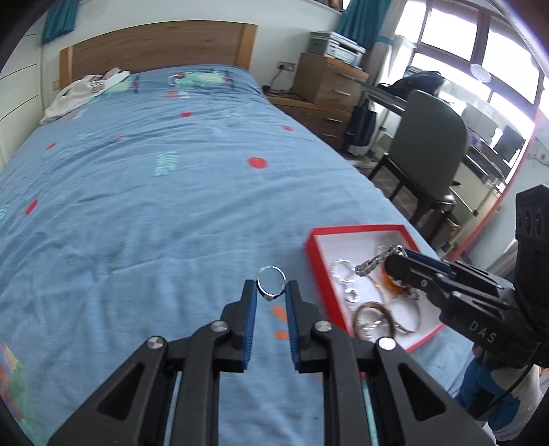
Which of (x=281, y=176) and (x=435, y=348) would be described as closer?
(x=435, y=348)

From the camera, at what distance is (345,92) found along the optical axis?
1.399 metres

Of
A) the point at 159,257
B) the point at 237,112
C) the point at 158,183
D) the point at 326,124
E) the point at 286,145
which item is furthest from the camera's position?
the point at 326,124

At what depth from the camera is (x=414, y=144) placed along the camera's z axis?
0.786m

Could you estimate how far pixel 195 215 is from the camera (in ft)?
1.006

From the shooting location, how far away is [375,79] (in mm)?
1327

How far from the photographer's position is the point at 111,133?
448mm

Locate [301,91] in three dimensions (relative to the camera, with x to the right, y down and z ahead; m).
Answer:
(0.250, -1.196, 1.513)

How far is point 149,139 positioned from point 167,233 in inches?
13.57

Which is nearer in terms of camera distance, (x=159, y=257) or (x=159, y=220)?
(x=159, y=257)

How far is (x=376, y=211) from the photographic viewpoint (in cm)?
41.6

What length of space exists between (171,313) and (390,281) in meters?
0.313

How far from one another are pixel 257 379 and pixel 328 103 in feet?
5.910

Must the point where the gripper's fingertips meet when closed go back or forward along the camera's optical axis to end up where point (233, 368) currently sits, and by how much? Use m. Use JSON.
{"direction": "back", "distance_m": 0.064}

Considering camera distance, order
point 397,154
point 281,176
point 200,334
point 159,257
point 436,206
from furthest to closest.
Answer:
point 397,154, point 436,206, point 281,176, point 159,257, point 200,334

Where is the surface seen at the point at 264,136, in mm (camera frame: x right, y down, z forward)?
(-23, -273, 567)

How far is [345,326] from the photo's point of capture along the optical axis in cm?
20.9

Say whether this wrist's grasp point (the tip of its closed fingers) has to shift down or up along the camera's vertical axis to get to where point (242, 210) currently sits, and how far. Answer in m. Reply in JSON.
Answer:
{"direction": "up", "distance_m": 0.067}

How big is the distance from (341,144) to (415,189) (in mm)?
1152

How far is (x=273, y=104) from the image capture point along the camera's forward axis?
1314 millimetres

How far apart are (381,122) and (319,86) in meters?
0.639

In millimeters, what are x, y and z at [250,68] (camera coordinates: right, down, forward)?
(-173, -1326, 1338)

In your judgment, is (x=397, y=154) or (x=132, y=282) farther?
(x=397, y=154)

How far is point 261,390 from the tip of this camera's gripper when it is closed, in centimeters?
13.5

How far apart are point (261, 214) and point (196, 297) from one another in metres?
0.169

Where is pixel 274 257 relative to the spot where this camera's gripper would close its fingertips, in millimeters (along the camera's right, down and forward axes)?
(4, 1, 158)

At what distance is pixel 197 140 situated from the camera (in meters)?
0.478
